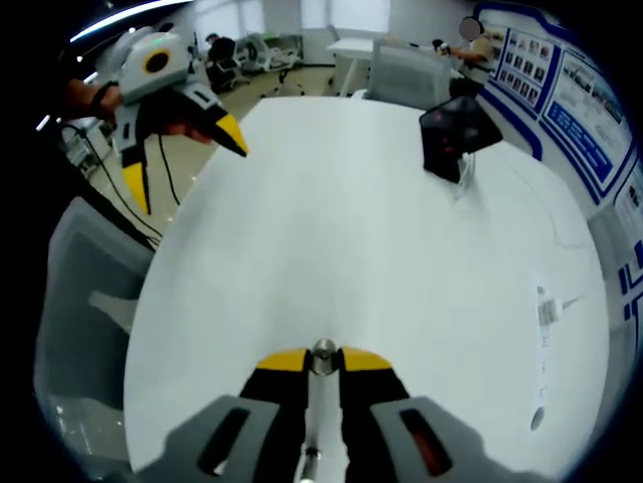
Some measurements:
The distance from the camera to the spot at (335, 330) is 19.2 centimetres.
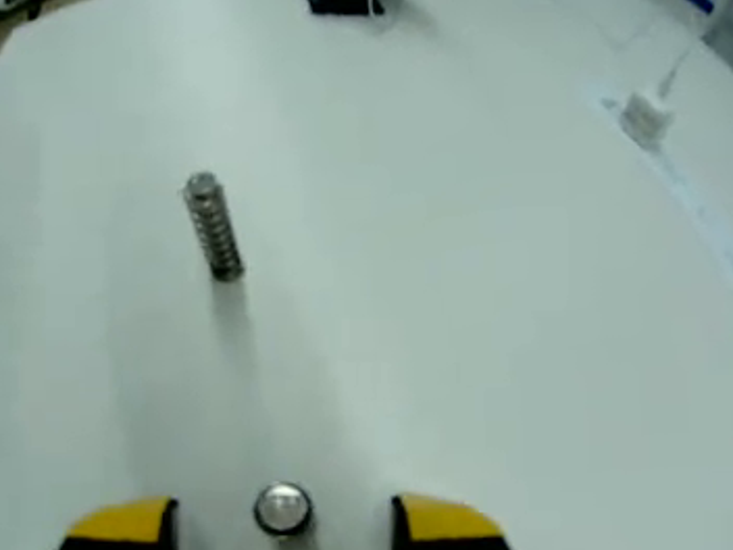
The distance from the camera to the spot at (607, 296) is 21.0 centimetres.
